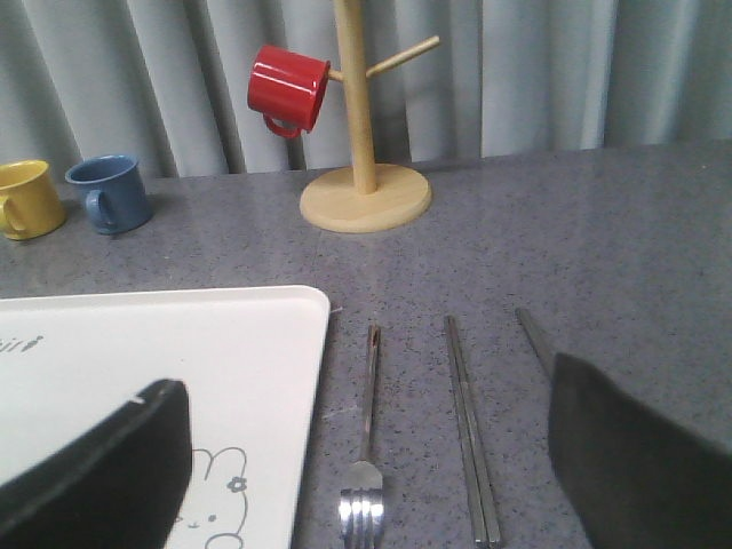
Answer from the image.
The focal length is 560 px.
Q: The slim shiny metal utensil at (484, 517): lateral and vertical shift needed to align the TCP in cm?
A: right by 6.2 cm, then down by 16.8 cm
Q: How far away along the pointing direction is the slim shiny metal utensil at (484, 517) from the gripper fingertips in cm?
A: about 14.3 cm
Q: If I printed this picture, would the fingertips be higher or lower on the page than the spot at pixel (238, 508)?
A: higher
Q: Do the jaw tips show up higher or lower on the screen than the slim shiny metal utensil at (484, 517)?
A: higher
